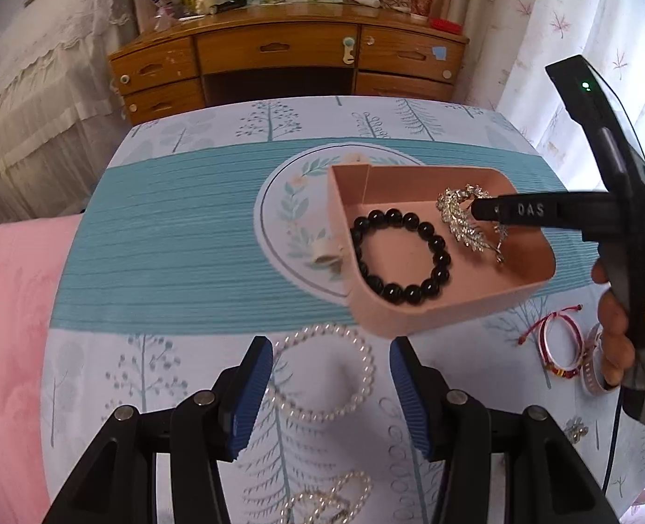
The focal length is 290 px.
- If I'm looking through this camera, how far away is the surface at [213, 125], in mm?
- Somewhere near 344 millimetres.
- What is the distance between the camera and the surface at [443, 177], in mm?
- Estimated at 241 millimetres.
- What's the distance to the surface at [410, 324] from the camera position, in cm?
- It's about 17.3 centimetres away.
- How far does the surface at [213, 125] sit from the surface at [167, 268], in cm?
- Around 22.8 centimetres, point to point.
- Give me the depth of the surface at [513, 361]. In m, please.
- It's 0.181 metres away.
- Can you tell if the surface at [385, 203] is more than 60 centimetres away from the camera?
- No
